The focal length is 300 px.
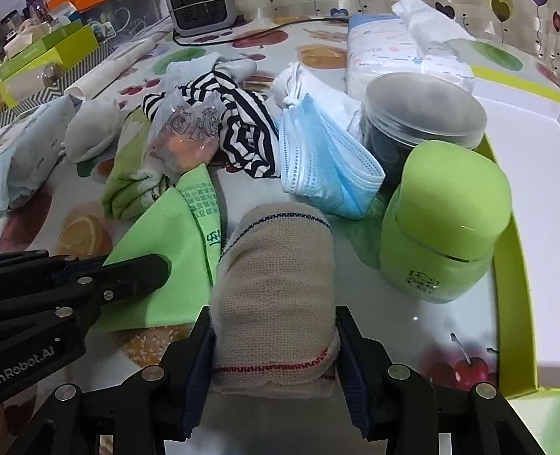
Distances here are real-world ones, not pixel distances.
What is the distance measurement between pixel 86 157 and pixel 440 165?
291 millimetres

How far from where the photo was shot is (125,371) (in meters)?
0.13

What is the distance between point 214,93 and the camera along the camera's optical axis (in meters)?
0.17

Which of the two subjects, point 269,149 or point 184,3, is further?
point 184,3

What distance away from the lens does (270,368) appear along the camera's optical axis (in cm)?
8.4

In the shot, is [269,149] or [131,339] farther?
[269,149]

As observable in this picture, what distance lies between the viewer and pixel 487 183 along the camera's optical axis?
0.322ft

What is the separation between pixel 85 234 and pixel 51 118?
6.90 inches

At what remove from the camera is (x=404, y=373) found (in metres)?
0.07

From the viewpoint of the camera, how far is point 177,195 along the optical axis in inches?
6.20

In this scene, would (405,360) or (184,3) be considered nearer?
(405,360)

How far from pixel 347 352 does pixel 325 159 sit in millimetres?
98

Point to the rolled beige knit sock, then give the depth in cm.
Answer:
(274,273), 10.1 cm

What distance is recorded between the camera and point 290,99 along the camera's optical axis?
190mm

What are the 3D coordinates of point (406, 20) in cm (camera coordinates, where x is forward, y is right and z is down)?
(18.5, 10.1, -16.5)

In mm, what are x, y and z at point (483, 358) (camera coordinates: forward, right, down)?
(113, 100, 62)

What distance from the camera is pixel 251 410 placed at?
0.12 meters

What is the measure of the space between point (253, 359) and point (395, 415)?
45 millimetres
